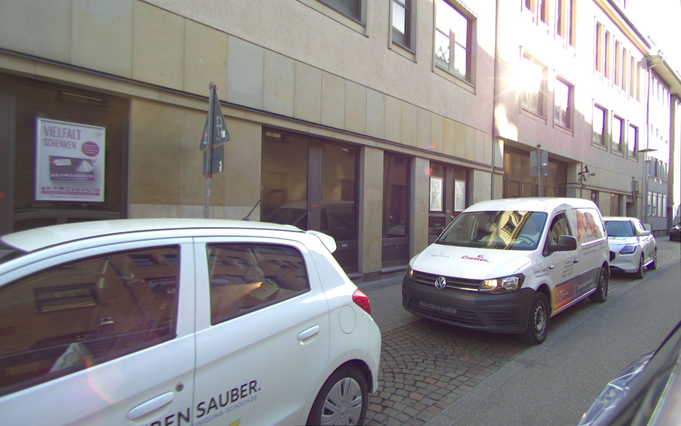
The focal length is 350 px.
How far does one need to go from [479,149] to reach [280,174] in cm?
717

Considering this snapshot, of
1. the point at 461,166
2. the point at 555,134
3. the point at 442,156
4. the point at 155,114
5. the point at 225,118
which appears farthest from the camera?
the point at 555,134

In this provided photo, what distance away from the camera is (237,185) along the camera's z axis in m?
5.30

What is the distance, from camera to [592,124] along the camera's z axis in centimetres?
1735

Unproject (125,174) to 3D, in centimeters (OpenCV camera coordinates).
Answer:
(-265, -42, 442)

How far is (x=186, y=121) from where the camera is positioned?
4.79 m

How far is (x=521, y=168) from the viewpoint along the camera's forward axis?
44.3 ft

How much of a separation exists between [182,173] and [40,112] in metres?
1.58

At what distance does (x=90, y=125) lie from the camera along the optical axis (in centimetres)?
419

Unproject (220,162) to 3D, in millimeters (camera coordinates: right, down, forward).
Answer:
(-1681, -650, 5118)

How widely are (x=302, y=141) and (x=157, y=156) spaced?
8.25 feet

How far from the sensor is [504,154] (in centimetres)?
1258

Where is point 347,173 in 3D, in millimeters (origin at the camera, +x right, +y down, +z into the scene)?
(226, -675, 7009)

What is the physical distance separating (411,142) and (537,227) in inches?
143

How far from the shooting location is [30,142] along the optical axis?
378cm

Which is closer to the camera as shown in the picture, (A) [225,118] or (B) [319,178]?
(A) [225,118]

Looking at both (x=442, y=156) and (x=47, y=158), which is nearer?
(x=47, y=158)

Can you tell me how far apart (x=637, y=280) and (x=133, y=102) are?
34.0ft

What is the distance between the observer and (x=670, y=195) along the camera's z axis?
27.6 m

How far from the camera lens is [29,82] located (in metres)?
3.79

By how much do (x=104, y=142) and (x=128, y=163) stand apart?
0.34 m

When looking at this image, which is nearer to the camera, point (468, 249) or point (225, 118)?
point (468, 249)

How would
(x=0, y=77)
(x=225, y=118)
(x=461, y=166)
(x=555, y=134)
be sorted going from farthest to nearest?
(x=555, y=134)
(x=461, y=166)
(x=225, y=118)
(x=0, y=77)
